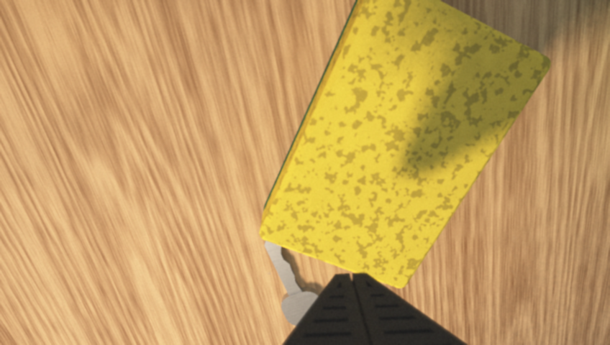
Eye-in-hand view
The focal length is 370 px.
Looking at this photo, what's the depth of the key at (295, 292)?
[A] 177 mm [B] 88 mm
Answer: [A] 177 mm
From where this photo was taken, how far away is pixel (544, 283)?
[A] 103 mm [B] 321 mm [C] 566 mm [D] 182 mm
Answer: [D] 182 mm
which one closer to camera, pixel (472, 231) or the sponge at (397, 135)?
[A] pixel (472, 231) [B] the sponge at (397, 135)
Answer: [B] the sponge at (397, 135)
What is the depth value of pixel (328, 238)?
[A] 98 mm [B] 140 mm [C] 68 mm
Answer: [B] 140 mm
I need to know if pixel (152, 42) is closer than 200 mm to the camera.
[A] No [B] Yes
Answer: [B] Yes
depth check: pixel (494, 204) vs pixel (501, 126), which is farther
[A] pixel (501, 126) [B] pixel (494, 204)
Answer: [B] pixel (494, 204)
Give me the range from the camera to pixel (199, 17).
[A] 27 mm [B] 134 mm [C] 79 mm [D] 46 mm
Answer: [B] 134 mm
